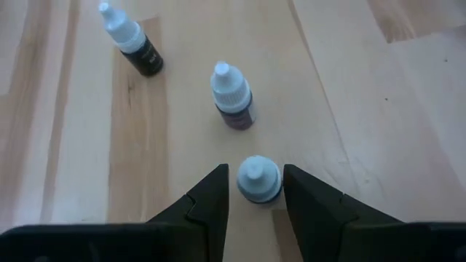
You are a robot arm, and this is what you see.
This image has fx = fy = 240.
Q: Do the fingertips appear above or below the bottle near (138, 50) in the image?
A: below
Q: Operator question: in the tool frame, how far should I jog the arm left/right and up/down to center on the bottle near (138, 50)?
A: left by 2.6 in, up by 2.1 in
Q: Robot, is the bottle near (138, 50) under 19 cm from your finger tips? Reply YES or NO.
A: YES
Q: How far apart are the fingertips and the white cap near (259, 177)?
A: 0.7 in
